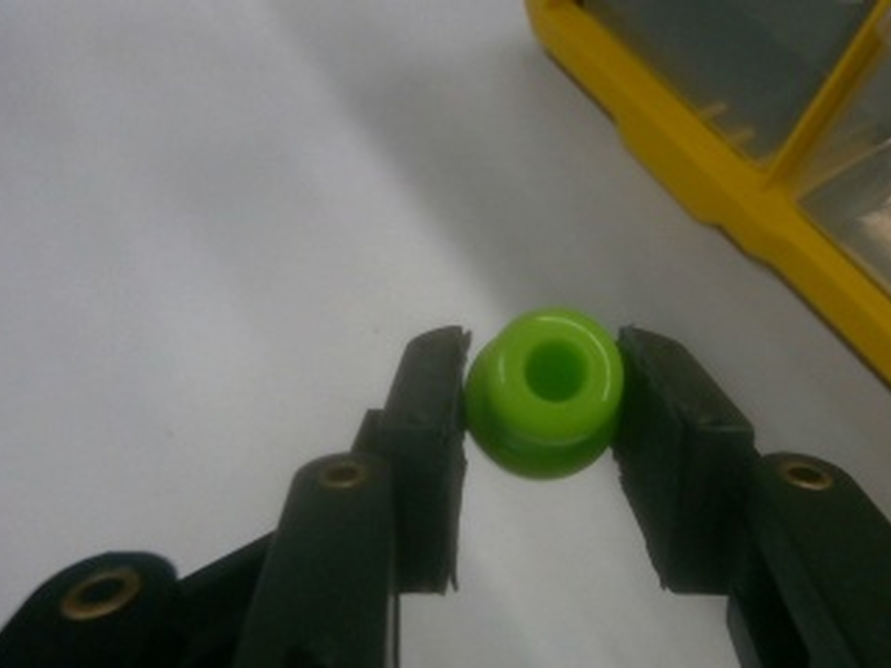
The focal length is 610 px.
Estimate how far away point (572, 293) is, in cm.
21.7
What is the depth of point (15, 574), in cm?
16.4
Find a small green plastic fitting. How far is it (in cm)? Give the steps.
Location: (547, 368)
Opposite edges: (544, 310), (544, 477)
Span in pixels = 477 - 310 = 167 px
Physical span ~ 2.5 cm
Depth = focal length * physical span / span in pixels = 610 * 2.5 / 167 = 9.1 cm
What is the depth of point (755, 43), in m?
0.196
